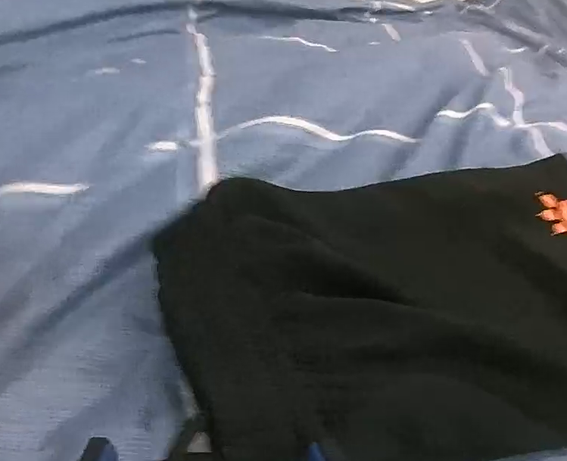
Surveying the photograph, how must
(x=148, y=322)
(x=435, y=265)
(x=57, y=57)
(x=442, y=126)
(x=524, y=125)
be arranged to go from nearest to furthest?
(x=148, y=322) < (x=435, y=265) < (x=442, y=126) < (x=524, y=125) < (x=57, y=57)

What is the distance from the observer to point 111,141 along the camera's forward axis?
0.304 m

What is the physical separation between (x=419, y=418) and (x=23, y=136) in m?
0.347

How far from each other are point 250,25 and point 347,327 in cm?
60.0

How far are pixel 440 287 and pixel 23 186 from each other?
0.256 metres

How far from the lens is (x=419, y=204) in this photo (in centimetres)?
25.5

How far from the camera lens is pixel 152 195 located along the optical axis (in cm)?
25.6

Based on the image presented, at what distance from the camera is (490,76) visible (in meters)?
0.441

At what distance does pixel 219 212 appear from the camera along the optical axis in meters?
0.215

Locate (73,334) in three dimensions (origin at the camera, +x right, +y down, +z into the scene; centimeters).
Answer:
(-9.2, 4.4, 18.6)

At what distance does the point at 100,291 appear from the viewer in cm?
20.8

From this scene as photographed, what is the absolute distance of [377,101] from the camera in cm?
37.8

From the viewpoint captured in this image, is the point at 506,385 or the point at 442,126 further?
the point at 442,126

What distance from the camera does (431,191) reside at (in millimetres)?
265

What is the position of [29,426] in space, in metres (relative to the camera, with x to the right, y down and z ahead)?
(-0.096, 0.072, 0.146)

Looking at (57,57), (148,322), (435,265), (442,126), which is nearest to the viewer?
(148,322)

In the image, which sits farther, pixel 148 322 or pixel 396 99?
pixel 396 99

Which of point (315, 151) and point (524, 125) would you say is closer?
point (315, 151)

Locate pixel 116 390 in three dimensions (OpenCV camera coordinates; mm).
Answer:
(-64, 61, 165)

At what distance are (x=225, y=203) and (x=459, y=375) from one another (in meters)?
0.128

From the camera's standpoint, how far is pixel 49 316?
0.193 m

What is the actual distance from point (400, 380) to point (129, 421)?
0.328 ft
